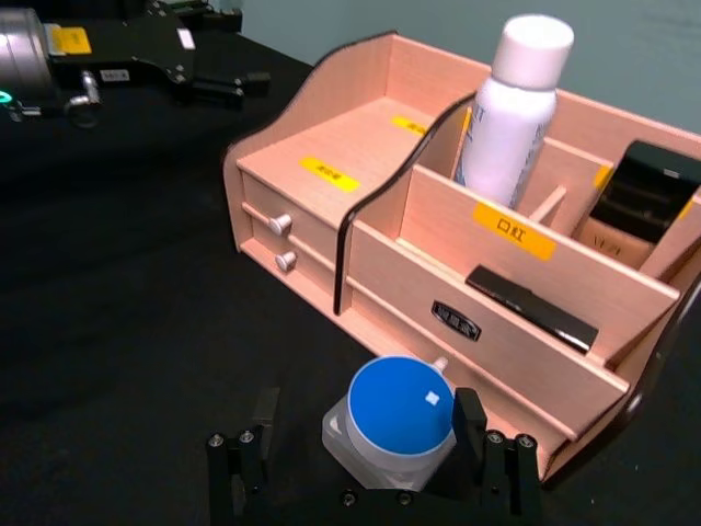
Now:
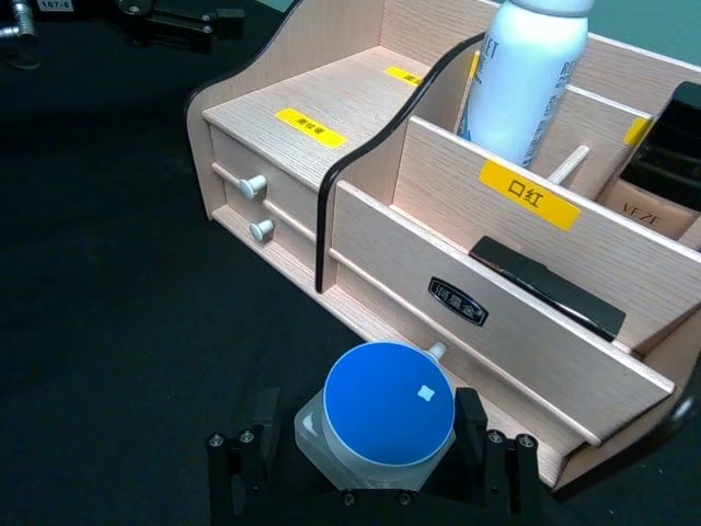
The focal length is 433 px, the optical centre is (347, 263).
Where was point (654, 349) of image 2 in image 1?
[623, 359]
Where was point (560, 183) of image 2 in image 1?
[540, 221]
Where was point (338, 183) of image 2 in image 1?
[355, 223]
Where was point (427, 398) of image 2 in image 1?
[433, 402]
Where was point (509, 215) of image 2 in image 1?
[499, 247]
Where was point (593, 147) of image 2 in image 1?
[569, 188]
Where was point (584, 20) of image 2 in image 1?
[552, 93]
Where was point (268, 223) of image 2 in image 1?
[292, 254]
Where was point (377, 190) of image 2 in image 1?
[387, 227]
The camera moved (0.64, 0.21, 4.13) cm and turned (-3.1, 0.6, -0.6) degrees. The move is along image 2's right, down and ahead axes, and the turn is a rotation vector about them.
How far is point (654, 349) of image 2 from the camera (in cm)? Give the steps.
Match in image 1: (623, 359)
Lens distortion: small
With the camera's turn undone = (623, 359) rotated by (3.1, -0.6, 0.6) degrees = (613, 337)
Parallax in x = 613 − 654 = -41 px
Pixels from centre = 613 − 347 = 266 px
Depth = (focal length × move right − pixels from centre × move ahead) ÷ parallax = (433 × 0.64 − 266 × 4.13) ÷ (-41) = (277.12 − 1098.58) ÷ (-41) = -821.46 ÷ (-41) = 20.0 cm
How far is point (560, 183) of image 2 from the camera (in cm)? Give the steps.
Match in image 1: (540, 221)
Lens distortion: small
With the camera's turn undone = (540, 221) rotated by (3.1, -0.6, 0.6) degrees = (536, 199)
Parallax in x = 536 − 560 = -24 px
Pixels from centre = 536 − 347 = 189 px
Depth = (focal length × move right − pixels from centre × move ahead) ÷ parallax = (433 × 0.64 − 189 × 4.13) ÷ (-24) = (277.12 − 780.57) ÷ (-24) = -503.45 ÷ (-24) = 21.0 cm
